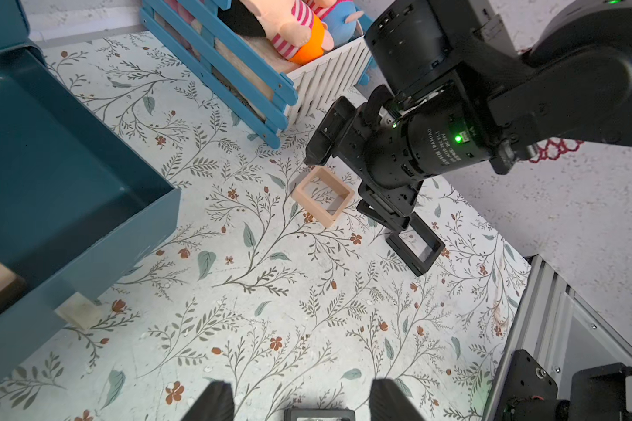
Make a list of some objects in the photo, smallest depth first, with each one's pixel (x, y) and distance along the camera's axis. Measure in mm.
- beige rectangular frame: [299, 194]; 407 mm
- white plastic basket: [318, 83]; 455 mm

